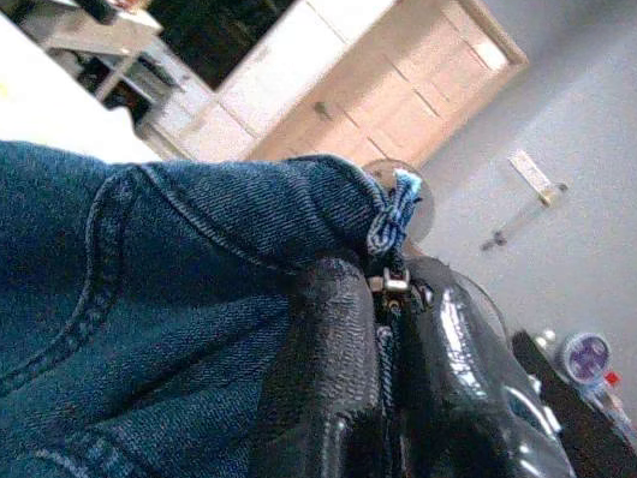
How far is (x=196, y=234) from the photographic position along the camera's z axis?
104mm

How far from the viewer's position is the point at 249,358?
100mm

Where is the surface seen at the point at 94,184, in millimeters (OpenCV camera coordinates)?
(-50, -12, 108)

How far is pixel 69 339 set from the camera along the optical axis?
0.109 meters

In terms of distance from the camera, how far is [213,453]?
88mm

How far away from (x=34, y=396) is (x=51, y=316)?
17 mm

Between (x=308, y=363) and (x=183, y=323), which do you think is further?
(x=183, y=323)

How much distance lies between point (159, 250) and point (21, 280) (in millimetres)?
34

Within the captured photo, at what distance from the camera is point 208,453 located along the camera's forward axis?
0.088m

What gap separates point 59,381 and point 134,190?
4.4cm

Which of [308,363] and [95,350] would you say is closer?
[308,363]

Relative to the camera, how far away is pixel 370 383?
0.061 meters

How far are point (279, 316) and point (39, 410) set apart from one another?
5.2cm

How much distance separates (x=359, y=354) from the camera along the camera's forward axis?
0.064 m

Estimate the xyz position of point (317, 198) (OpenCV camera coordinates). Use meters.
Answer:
(0.000, -0.008, 0.101)

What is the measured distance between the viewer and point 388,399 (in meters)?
0.076

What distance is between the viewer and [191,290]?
0.349ft

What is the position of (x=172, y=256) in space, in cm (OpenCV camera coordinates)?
(-3.2, 0.4, 10.7)

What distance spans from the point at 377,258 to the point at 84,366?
0.068 meters

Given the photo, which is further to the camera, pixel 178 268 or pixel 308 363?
pixel 178 268

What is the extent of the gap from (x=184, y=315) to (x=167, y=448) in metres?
0.029
